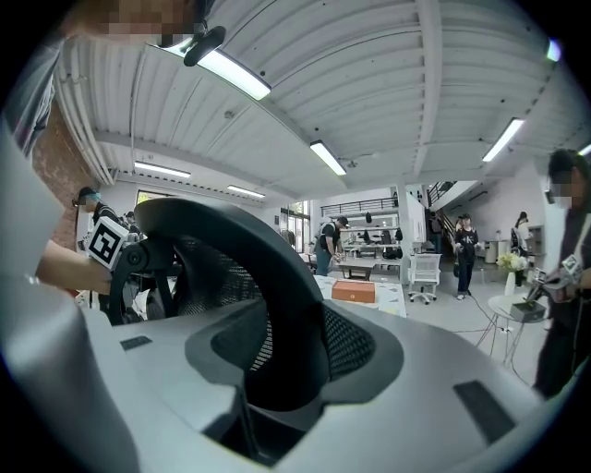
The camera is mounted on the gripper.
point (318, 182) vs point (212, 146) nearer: Point (212, 146)
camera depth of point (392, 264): 2.82 m
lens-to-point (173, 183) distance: 3.23 m
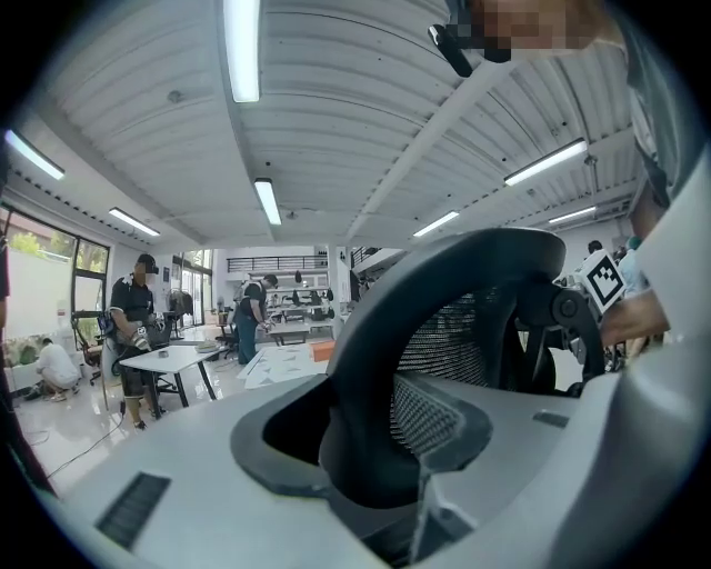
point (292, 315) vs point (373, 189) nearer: Point (373, 189)
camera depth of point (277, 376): 0.72 m
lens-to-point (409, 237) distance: 4.76 m
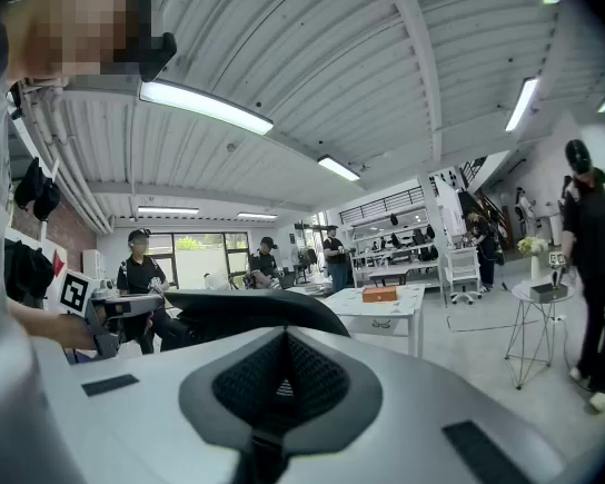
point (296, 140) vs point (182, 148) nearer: Point (182, 148)
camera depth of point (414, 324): 0.83 m
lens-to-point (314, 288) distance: 2.21 m
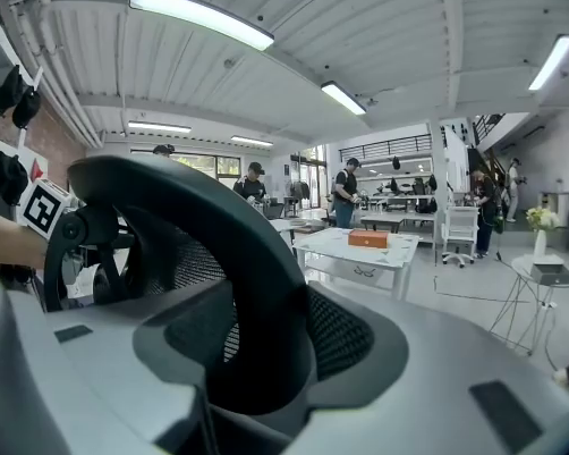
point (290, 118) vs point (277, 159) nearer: Point (290, 118)
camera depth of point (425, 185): 3.18 m
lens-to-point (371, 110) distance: 2.91 m
